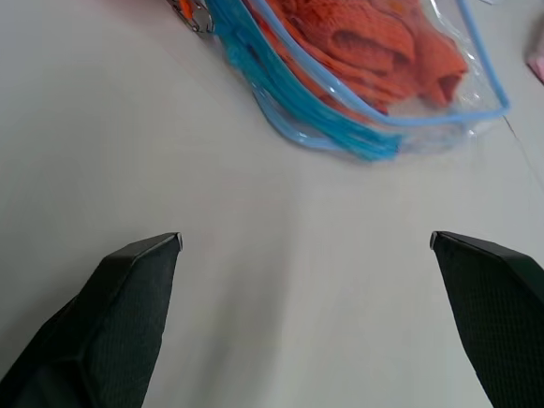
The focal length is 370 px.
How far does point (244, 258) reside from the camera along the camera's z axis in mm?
149

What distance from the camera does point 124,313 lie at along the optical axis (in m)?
0.07

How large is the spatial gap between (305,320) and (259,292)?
0.02m

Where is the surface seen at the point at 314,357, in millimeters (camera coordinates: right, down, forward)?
(17, 61, 145)

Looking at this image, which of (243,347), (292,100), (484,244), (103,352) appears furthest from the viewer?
(292,100)

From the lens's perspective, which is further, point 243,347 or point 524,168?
point 524,168

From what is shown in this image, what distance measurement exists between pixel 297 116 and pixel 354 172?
1.76 inches

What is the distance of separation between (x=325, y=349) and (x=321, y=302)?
0.063ft

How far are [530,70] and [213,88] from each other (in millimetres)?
459

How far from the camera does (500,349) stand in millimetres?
70

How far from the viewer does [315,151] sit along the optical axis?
196 mm

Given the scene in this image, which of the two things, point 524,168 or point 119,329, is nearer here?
point 119,329

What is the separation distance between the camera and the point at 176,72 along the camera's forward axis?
172 millimetres

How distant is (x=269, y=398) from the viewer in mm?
130

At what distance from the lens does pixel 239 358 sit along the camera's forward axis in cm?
13.0

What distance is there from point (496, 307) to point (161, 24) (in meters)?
0.18

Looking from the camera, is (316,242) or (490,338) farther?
(316,242)

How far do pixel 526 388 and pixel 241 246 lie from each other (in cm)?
10.6

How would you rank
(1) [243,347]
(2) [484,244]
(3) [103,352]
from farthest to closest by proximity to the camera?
1. (1) [243,347]
2. (2) [484,244]
3. (3) [103,352]

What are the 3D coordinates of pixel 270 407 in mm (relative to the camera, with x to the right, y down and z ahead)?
(0, 72, 128)

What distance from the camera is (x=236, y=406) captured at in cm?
12.3

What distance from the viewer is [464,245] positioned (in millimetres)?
85

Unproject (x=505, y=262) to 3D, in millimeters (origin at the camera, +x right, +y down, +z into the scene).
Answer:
(45, 11, 70)
